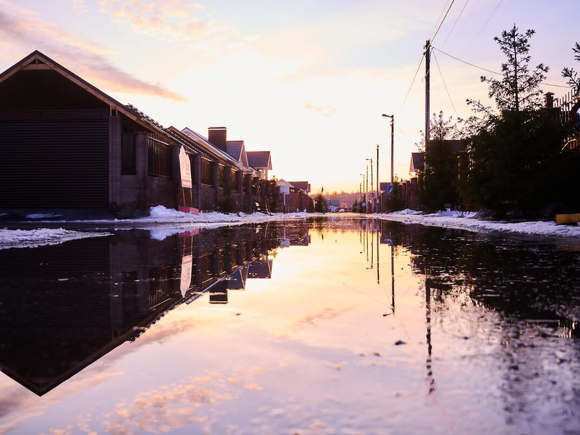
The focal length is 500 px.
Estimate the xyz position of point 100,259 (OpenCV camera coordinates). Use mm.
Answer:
(-2790, 621, 7339)

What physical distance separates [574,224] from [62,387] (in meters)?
15.0

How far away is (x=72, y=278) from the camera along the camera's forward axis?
5.47 meters

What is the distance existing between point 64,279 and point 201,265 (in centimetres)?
187

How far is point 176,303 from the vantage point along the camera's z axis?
4.17m

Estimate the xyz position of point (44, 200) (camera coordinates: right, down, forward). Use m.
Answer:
(-12.88, -0.90, 26.26)

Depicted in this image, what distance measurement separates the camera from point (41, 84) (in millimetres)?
25983

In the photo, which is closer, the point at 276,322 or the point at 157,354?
the point at 157,354

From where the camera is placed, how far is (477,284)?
4936mm

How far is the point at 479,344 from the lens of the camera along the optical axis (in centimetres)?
280

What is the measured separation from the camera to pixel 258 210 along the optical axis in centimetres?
6100

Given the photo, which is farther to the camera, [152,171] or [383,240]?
[152,171]

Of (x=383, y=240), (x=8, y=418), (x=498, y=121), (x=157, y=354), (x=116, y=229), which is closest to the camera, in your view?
(x=8, y=418)

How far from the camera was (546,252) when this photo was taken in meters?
8.02

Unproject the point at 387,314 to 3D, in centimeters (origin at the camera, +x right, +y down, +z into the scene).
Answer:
(73, 72, 371)

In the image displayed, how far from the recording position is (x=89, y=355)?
8.92 ft

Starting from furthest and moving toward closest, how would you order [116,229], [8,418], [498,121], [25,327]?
[498,121] > [116,229] > [25,327] > [8,418]

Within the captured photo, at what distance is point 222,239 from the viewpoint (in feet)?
39.9

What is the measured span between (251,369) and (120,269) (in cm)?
425

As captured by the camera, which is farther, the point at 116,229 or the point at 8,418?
the point at 116,229

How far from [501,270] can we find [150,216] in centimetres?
2203

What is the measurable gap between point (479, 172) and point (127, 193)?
16963mm

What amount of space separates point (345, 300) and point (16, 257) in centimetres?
573
